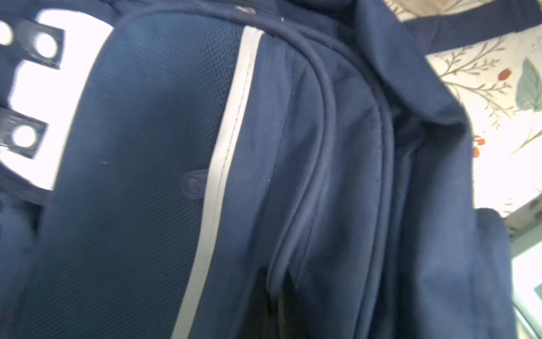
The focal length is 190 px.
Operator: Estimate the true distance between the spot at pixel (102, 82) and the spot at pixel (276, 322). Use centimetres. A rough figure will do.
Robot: 15 centimetres
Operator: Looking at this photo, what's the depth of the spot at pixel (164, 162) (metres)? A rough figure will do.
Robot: 0.10 metres
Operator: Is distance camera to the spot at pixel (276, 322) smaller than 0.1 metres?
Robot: yes
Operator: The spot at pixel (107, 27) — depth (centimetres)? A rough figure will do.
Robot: 12 centimetres
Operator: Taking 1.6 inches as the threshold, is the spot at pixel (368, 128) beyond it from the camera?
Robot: yes
